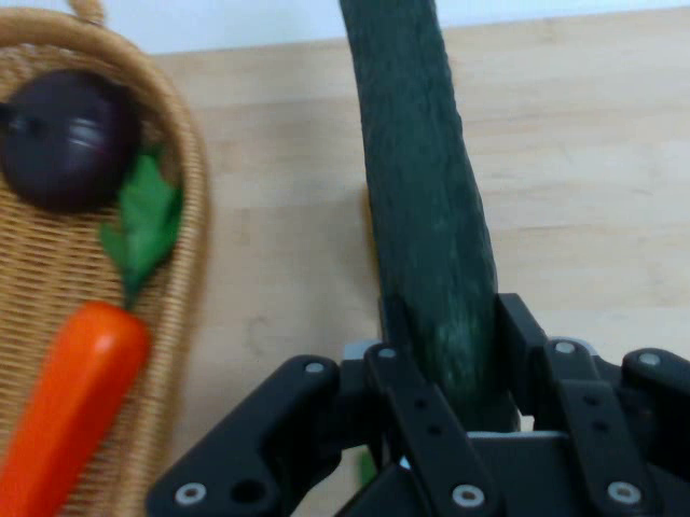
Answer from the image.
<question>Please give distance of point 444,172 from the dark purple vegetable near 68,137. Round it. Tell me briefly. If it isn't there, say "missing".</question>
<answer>Measured point to point, point 444,172 and the dark purple vegetable near 68,137 are 9 inches apart.</answer>
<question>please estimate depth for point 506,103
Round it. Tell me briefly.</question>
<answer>The z-distance from the camera to point 506,103 is 16 inches.</answer>
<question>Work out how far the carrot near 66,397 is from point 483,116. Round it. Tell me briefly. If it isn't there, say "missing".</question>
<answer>The actual distance between the carrot near 66,397 and point 483,116 is close to 11 inches.</answer>
